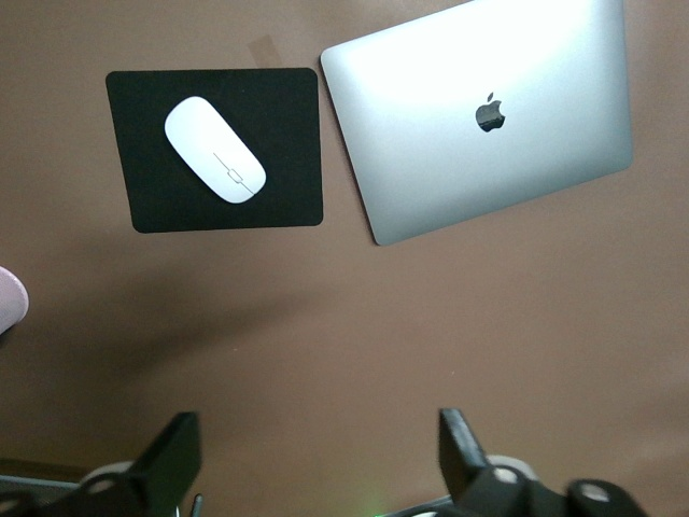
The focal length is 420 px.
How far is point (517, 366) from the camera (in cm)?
55.2
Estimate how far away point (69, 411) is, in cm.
52.0
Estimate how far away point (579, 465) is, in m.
0.622
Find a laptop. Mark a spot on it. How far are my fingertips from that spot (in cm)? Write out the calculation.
Where the fingertips would meet: pixel (321, 421), depth ≈ 16.4 cm
Laptop: pixel (479, 107), depth ≈ 43.0 cm
Forward = object depth - fingertip depth = 43.0 - 16.4 = 26.6 cm
Right of the fingertips ≈ 14.7 cm
Down from the fingertips ≈ -22.4 cm
Total distance = √(forward² + right² + down²) = √(26.6² + 14.7² + (-22.4)²) = 37.8 cm
